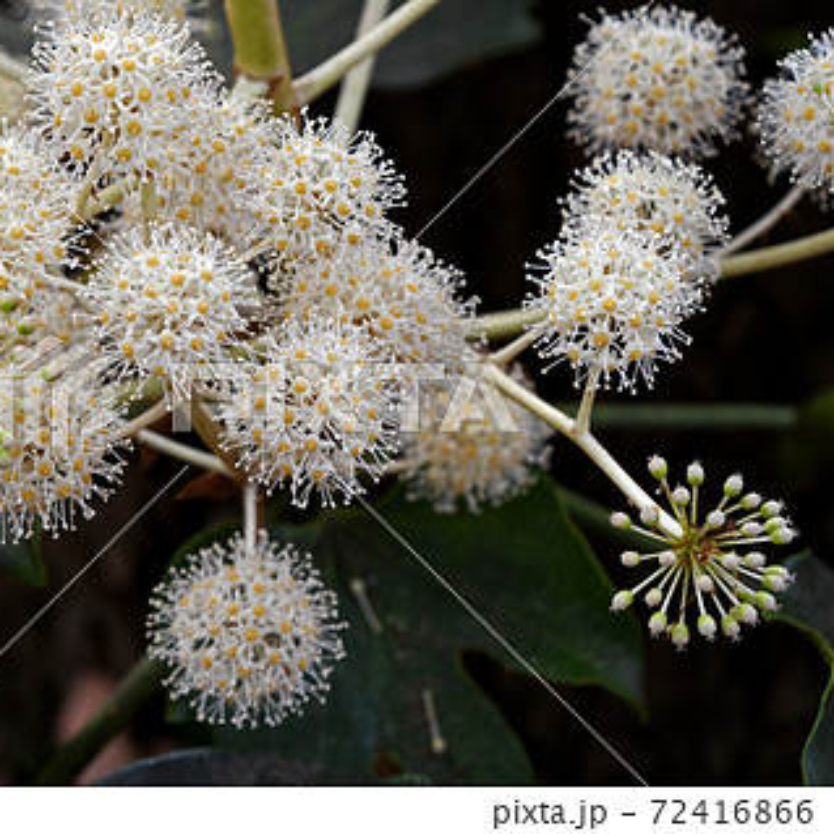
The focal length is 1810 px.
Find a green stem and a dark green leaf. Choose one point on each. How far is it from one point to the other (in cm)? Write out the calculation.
Green stem: pixel (694, 417), depth ≈ 40.1 cm
Dark green leaf: pixel (437, 639), depth ≈ 36.9 cm
Gap in the image plane ≈ 7.5 cm
Depth gap = 40.1 − 36.9 = 3.2 cm
Straight-line distance = √(gap in the image plane² + depth gap²) = √(7.5² + 3.2²) = 8.2 cm
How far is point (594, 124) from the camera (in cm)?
33.8
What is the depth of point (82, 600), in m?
0.459
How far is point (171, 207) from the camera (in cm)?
29.9
